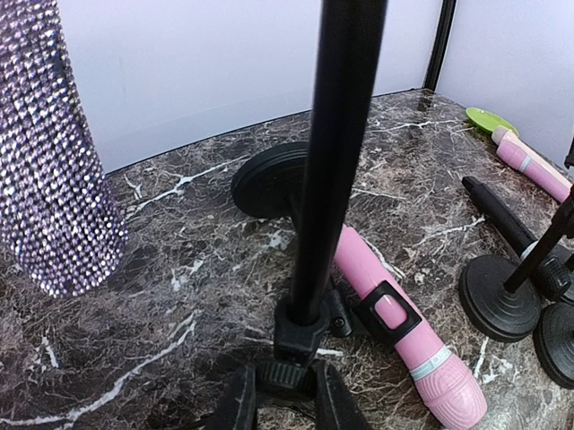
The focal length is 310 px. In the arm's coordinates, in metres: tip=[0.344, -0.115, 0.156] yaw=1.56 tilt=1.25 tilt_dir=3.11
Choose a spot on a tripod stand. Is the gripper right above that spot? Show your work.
Tripod stand: pixel (296, 381)
Where the gripper would land: (287, 379)
Error right in the picture ≈ 0.003 m
Error up in the picture ≈ -0.003 m
Picture right, in the arm's axes = (cos(yaw), sin(yaw)) = (cos(1.56), sin(1.56)) = (0.011, 1.000)
Picture up, in the arm's axes = (-sin(yaw), cos(yaw)) = (-1.000, 0.011)
Move = error right · picture right + error up · picture up = 0.003 · (0.011, 1.000) + (-0.003) · (-1.000, 0.011) = (0.003, 0.003) m
Target = tip + move = (0.344, -0.115) + (0.003, 0.003) = (0.347, -0.112) m
Distance to move = √(0.003² + 0.003²) = 0.004 m
Lined up (within 0.02 m)? 0.004 < 0.02, so yes
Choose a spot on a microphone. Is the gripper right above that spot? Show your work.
Microphone: pixel (449, 390)
Where the gripper would land: (287, 379)
Error right in the picture ≈ 0.127 m
Error up in the picture ≈ 0.013 m (measured in the arm's xy plane; from this camera angle, the point appears below the landing spot)
Picture right, in the arm's axes = (cos(yaw), sin(yaw)) = (cos(1.56), sin(1.56)) = (0.011, 1.000)
Picture up, in the arm's axes = (-sin(yaw), cos(yaw)) = (-1.000, 0.011)
Move = error right · picture right + error up · picture up = 0.127 · (0.011, 1.000) + 0.013 · (-1.000, 0.011) = (-0.012, 0.127) m
Target = tip + move = (0.344, -0.115) + (-0.012, 0.127) = (0.332, 0.012) m
Distance to move = √((-0.012)² + 0.127²) = 0.128 m
Lined up (within 0.02 m)? 0.128 ≥ 0.02, so no
